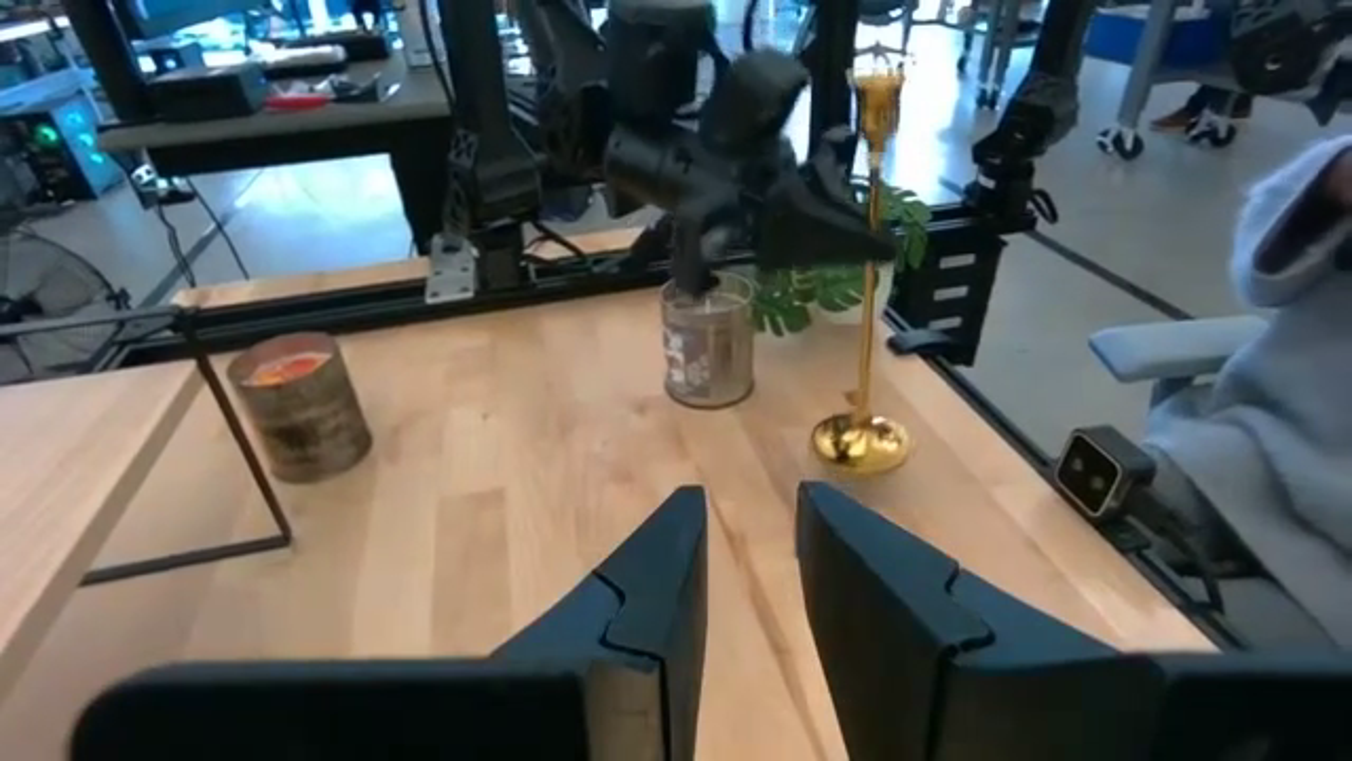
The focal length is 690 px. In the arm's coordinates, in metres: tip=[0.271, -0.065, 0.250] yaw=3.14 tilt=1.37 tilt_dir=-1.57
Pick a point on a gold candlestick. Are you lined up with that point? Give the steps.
Gold candlestick: pixel (860, 442)
Where the gripper would land if it went straight down: below the picture
Offset right in the picture ~ 0.111 m
Offset up in the picture ~ 0.322 m
Picture right, in the arm's axes = (cos(yaw), sin(yaw)) = (cos(3.14), sin(3.14)) = (-1.000, 0.002)
Picture up, in the arm's axes = (-sin(yaw), cos(yaw)) = (-0.002, -1.000)
Move = offset right * picture right + offset up * picture up = 0.111 * (-1.000, 0.002) + 0.322 * (-0.002, -1.000) = (-0.112, -0.322) m
Goal = tip + move = (0.271, -0.065) + (-0.112, -0.322) = (0.159, -0.387) m
Distance to move = sqrt((-0.112)**2 + (-0.322)**2) = 0.341 m
Lined up (within 0.02 m)? 0.341 >= 0.02, so no
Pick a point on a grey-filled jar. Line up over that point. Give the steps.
Grey-filled jar: pixel (708, 347)
Where the gripper would land if it went straight down: below the picture
Offset right in the picture ~ 0.003 m
Offset up in the picture ~ 0.392 m
Picture right, in the arm's axes = (cos(yaw), sin(yaw)) = (cos(3.14), sin(3.14)) = (-1.000, 0.002)
Picture up, in the arm's axes = (-sin(yaw), cos(yaw)) = (-0.002, -1.000)
Move = offset right * picture right + offset up * picture up = 0.003 * (-1.000, 0.002) + 0.392 * (-0.002, -1.000) = (-0.004, -0.392) m
Goal = tip + move = (0.271, -0.065) + (-0.004, -0.392) = (0.267, -0.457) m
Distance to move = sqrt((-0.004)**2 + (-0.392)**2) = 0.392 m
Lined up before the move (within 0.02 m)? 0.392 >= 0.02, so no
